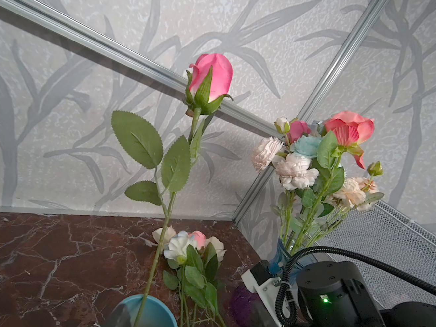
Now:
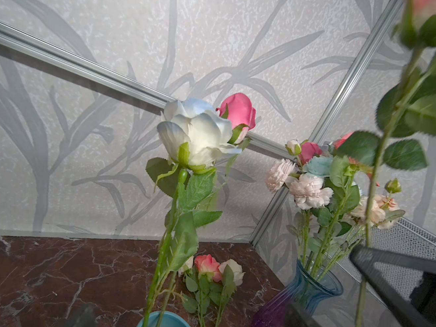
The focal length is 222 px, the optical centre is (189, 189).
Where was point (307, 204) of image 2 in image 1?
[292, 185]
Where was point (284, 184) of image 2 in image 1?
[271, 163]
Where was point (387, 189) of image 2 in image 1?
[369, 171]
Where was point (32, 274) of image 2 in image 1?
[1, 252]
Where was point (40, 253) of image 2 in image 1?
[10, 230]
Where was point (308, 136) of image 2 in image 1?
[296, 114]
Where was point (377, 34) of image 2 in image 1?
[374, 8]
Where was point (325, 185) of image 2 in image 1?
[311, 165]
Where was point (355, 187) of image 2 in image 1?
[341, 168]
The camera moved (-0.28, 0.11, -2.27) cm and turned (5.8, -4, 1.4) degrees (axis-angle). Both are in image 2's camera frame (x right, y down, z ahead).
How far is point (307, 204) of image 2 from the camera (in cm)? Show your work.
Same point in image 1: (292, 185)
Lens distortion: small
With the camera's turn undone = (292, 185) rotated by (-5.8, 4, -1.4) degrees = (312, 205)
Parallax in x = 312 - 307 = 5 px, too small to triangulate
Estimated depth ≈ 44.3 cm
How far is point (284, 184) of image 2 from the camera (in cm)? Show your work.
Same point in image 1: (271, 163)
Lens distortion: small
With the camera's turn undone = (271, 163) rotated by (-5.8, 4, -1.4) degrees = (288, 183)
Parallax in x = 288 - 284 = 4 px, too small to triangulate
Estimated depth ≈ 49.3 cm
